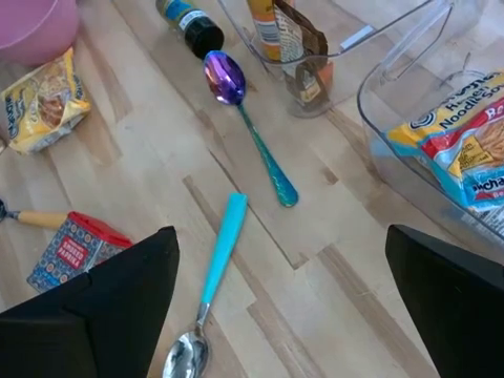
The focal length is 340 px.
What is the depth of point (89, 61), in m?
0.492
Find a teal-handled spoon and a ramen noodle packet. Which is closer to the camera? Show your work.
Teal-handled spoon: pixel (224, 74), depth ~ 38.3 cm
Ramen noodle packet: pixel (46, 104), depth ~ 42.3 cm
Comparison: 38.3 < 42.3
Closer to the camera: teal-handled spoon
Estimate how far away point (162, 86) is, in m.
0.438
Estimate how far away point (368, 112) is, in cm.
35.0
